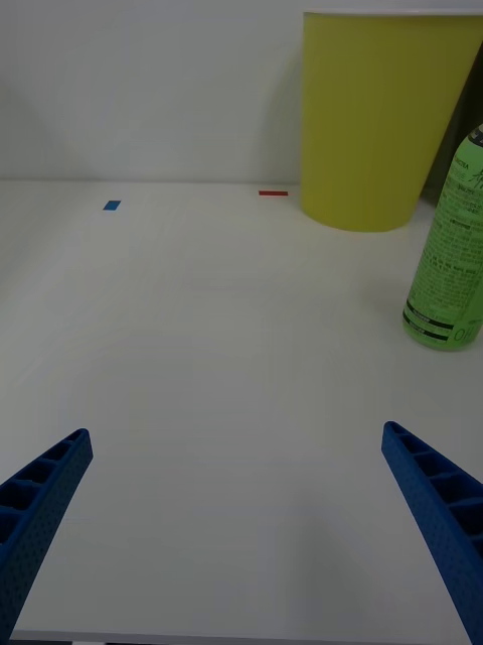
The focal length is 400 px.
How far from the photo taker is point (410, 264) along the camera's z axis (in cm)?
45.3

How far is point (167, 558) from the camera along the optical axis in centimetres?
21.3

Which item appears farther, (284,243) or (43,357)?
(284,243)

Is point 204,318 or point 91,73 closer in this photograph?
point 204,318

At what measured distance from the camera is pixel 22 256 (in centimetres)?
47.0

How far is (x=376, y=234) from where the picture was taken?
20.19 inches

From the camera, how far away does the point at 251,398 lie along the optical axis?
299mm

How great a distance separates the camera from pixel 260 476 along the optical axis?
0.25m

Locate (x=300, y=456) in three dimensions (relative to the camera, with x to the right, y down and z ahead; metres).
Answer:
(0.040, 0.087, 0.261)

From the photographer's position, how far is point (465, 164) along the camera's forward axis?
0.26m

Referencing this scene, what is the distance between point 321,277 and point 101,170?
1.447 feet

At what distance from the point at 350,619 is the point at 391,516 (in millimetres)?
61

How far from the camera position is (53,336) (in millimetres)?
358

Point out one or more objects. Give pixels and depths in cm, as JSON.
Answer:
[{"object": "small green PET bottle", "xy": [451, 267], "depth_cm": 29.4}]

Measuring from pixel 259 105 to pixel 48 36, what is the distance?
308 millimetres

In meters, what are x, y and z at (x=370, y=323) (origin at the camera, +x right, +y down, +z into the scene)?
(0.122, -0.001, 0.370)

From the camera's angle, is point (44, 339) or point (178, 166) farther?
point (178, 166)

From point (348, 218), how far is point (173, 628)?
1.505 ft
